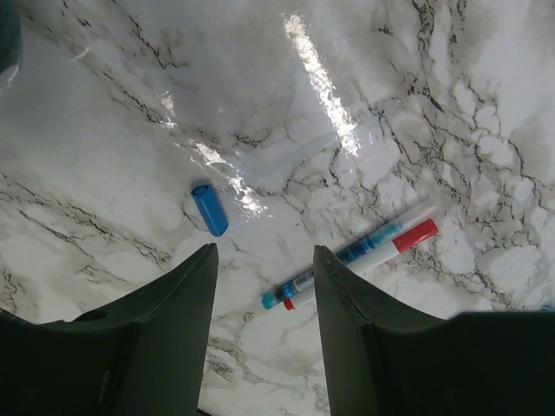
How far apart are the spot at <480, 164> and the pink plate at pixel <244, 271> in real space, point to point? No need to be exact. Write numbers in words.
No pink plate visible

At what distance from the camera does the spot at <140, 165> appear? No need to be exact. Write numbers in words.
Eighteen centimetres

